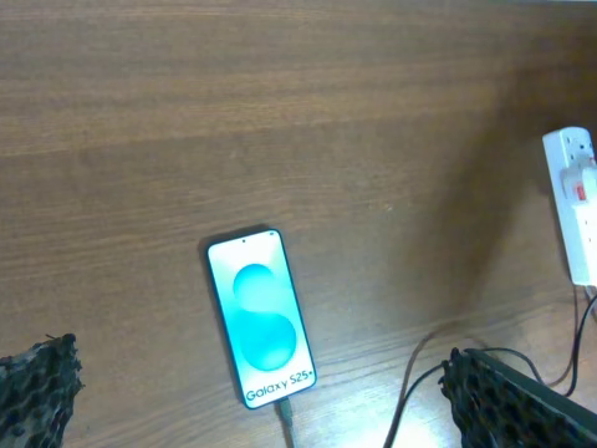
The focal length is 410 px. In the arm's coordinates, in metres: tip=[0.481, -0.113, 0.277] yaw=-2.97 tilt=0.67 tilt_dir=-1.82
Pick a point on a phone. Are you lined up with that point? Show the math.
Phone: at (253, 284)
Going straight down, the gripper lands at: (168, 307)
Offset right in the image ≈ 0.076 m
Offset up in the image ≈ 0.021 m
Image right, in the arm's axes = (cos(yaw), sin(yaw)) = (cos(-2.97), sin(-2.97)) = (-0.985, -0.171)
Image up, in the arm's axes = (-sin(yaw), cos(yaw)) = (0.171, -0.985)
Move = offset right × image right + offset up × image up = 0.076 × (-0.985, -0.171) + 0.021 × (0.171, -0.985) = (-0.071, -0.034) m
Target = tip + move = (0.481, -0.113) + (-0.071, -0.034) = (0.410, -0.147) m
Distance to move = √((-0.071)² + (-0.034)²) = 0.079 m
Lined up (within 0.02 m)? 0.079 ≥ 0.02, so no
